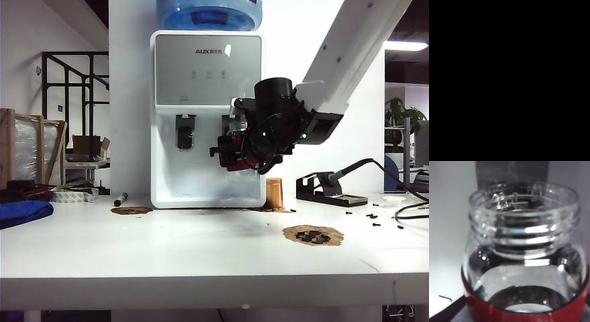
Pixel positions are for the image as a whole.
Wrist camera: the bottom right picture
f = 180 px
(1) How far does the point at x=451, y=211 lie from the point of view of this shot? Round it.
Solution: 15cm.
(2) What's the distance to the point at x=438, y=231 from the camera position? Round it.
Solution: 17cm.
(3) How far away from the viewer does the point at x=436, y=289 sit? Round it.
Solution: 24cm.
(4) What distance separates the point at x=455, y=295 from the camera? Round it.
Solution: 23cm.
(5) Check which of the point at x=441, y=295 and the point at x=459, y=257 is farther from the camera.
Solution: The point at x=441, y=295.
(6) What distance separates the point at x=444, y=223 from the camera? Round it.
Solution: 16cm.
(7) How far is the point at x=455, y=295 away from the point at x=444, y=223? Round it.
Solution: 11cm.
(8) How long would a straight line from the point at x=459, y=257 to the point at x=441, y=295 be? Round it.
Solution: 9cm.
